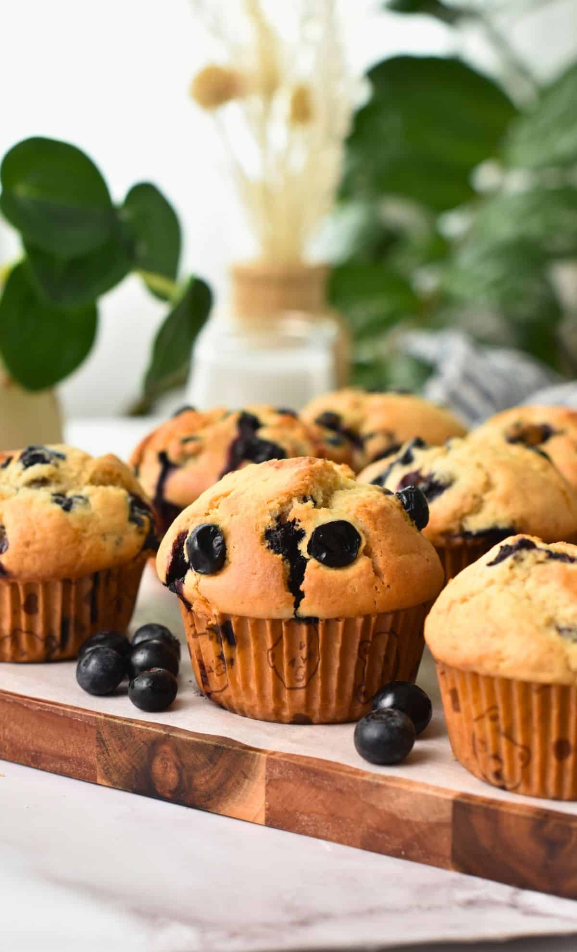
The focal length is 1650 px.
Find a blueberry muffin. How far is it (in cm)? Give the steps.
Pixel: (300, 588)
Edge pixels: (157, 563), (426, 611)
Size in the image = √((426 - 157)² + (611 - 563)²) = 273 px
Physical size ≈ 7.0 cm
Depth = focal length × physical size / size in the image = 1650 × 7.0 / 273 = 42.3 cm
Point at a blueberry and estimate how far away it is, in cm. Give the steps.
Pixel: (384, 736)
Edge pixels: (354, 744), (414, 729)
Size in the image = √((414 - 354)² + (744 - 729)²) = 62 px
Physical size ≈ 1.5 cm
Depth = focal length × physical size / size in the image = 1650 × 1.5 / 62 = 39.9 cm
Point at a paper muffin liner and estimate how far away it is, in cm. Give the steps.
Pixel: (303, 663)
Edge pixels: (192, 666), (421, 655)
Size in the image = √((421 - 192)² + (666 - 655)²) = 229 px
Physical size ≈ 5.8 cm
Depth = focal length × physical size / size in the image = 1650 × 5.8 / 229 = 41.8 cm
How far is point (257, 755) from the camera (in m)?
0.40
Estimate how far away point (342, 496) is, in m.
0.43
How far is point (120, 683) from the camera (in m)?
0.44
